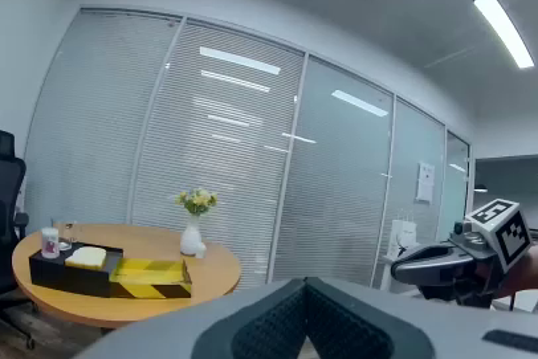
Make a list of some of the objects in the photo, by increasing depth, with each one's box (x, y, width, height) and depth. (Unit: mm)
- yellow black box: [109, 258, 83, 41]; 505 mm
- white flower vase: [180, 215, 25, 41]; 856 mm
- yellow flower bouquet: [176, 188, 41, 28]; 914 mm

